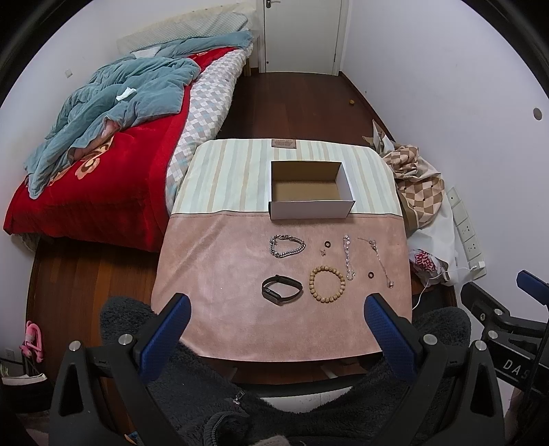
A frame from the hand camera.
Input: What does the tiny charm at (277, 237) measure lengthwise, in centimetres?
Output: around 7.7 centimetres
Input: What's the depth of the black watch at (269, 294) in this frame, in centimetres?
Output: around 40.1 centimetres
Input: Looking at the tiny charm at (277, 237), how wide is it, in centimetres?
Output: around 4.8 centimetres
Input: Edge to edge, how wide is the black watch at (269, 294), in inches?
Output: around 3.0 inches
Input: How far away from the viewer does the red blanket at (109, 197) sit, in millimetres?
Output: around 496 millimetres
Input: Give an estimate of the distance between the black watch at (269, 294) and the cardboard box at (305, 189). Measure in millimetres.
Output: around 274 millimetres
